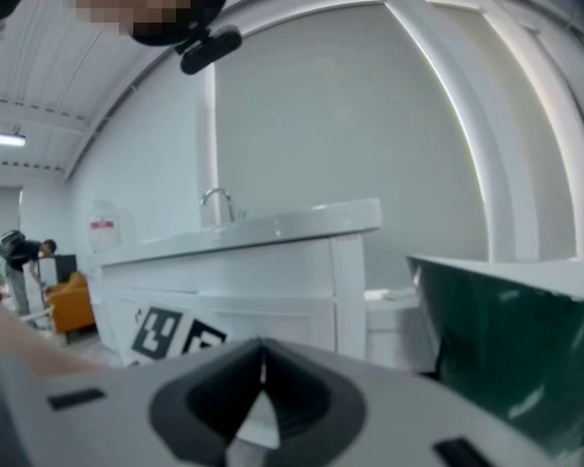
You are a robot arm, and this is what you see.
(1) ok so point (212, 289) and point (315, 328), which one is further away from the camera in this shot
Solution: Point (212, 289) is more distant.
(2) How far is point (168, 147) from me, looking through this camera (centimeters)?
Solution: I'd estimate 101.9 centimetres.
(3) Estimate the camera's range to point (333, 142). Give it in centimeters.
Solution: Estimated at 92.2 centimetres.
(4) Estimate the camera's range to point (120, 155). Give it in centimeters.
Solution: It's 124.5 centimetres away.
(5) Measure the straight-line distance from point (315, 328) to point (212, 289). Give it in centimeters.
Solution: It comes to 23.0 centimetres.
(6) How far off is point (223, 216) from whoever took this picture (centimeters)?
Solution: Its depth is about 107.2 centimetres.
